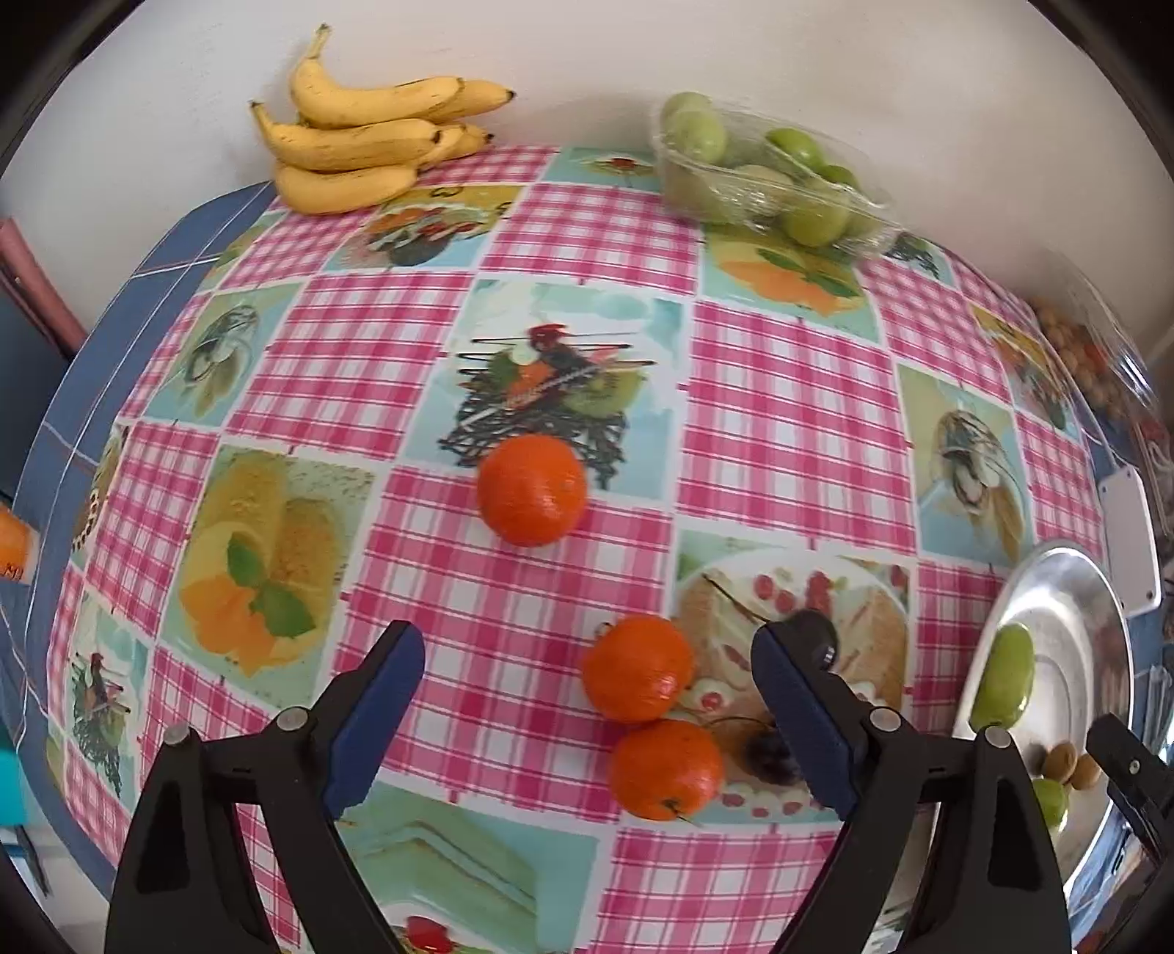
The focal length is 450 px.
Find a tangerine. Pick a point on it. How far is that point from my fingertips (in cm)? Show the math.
Where the fingertips would meet: at (584, 621), depth ~ 13.1 cm
Tangerine: at (532, 481), depth ~ 14.9 cm
Forward = object depth - fingertip depth = 14.9 - 13.1 = 1.8 cm
Right of the fingertips ~ -1.7 cm
Down from the fingertips ~ -4.2 cm
Distance = sqrt(forward**2 + right**2 + down**2) = sqrt(1.8**2 + (-1.7)**2 + (-4.2)**2) = 4.9 cm
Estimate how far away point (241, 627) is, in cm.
15.9
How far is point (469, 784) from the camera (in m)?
0.141
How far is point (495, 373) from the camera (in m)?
0.207
